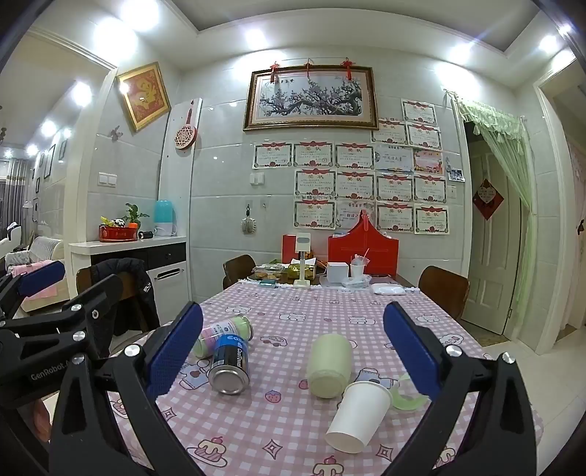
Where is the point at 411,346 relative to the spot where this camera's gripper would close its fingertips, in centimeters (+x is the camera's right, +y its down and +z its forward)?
(5.0, 0.9, -5.0)

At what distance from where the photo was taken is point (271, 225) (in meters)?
1.541

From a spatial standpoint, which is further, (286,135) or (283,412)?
(286,135)

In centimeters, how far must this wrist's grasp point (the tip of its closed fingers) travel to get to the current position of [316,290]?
82.5

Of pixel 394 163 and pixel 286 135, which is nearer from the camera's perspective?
pixel 394 163

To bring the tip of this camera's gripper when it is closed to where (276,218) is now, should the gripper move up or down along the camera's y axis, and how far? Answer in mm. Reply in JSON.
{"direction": "up", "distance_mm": 181}

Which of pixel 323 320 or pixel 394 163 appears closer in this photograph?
pixel 323 320

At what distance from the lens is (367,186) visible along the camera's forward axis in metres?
1.410

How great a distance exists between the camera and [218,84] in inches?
61.35

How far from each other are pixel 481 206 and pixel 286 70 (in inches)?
90.05

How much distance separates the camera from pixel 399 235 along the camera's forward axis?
1389mm

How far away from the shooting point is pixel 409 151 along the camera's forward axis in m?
1.333

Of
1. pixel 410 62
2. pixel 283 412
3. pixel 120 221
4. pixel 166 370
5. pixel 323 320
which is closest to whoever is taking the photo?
pixel 166 370

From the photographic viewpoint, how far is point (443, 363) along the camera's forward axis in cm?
6.0

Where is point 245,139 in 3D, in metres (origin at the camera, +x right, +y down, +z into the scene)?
(-0.343, -0.742, 1.542)

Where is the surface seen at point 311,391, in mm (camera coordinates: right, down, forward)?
(32, 241, 299)

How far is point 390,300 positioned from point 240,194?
120.9cm

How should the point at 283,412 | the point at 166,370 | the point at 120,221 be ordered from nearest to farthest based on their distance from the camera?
the point at 166,370
the point at 283,412
the point at 120,221

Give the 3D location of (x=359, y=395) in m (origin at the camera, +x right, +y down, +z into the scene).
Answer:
(0.089, 0.203, 0.233)

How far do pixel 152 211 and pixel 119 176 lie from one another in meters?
0.427

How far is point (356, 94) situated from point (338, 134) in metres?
0.371

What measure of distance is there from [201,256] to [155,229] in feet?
1.409

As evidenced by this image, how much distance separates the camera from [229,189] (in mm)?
1583

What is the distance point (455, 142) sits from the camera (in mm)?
1251

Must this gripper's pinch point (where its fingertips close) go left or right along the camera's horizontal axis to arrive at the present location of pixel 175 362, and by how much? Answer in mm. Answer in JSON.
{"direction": "left", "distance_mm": 49}

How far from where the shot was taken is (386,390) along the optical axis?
0.237 m

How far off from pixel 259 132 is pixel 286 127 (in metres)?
0.201
